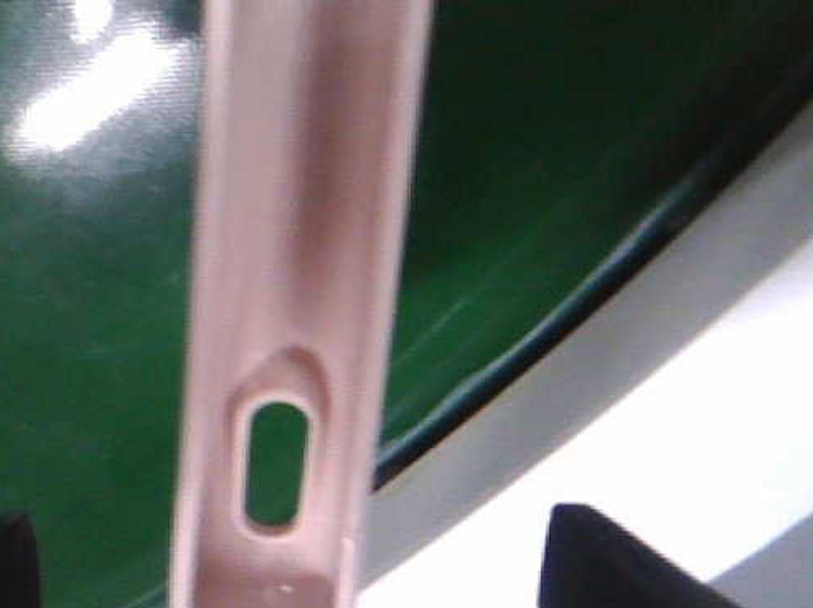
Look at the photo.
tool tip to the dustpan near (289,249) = 4.8 cm
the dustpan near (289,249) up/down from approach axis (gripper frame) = 4.2 cm up
